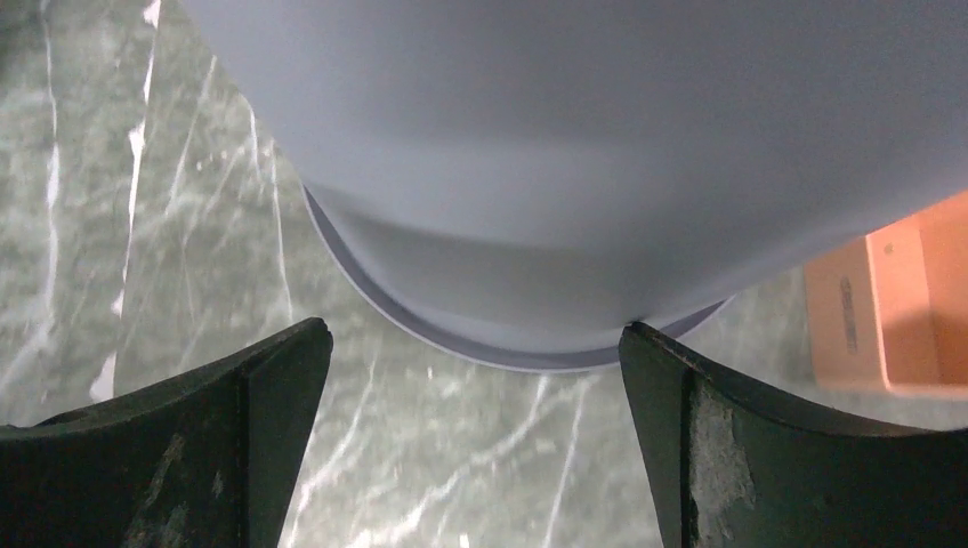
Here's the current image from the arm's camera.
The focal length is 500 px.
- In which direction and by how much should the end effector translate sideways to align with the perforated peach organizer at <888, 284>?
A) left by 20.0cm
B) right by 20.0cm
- B
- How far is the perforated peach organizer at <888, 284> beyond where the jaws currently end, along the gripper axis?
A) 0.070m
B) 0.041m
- A
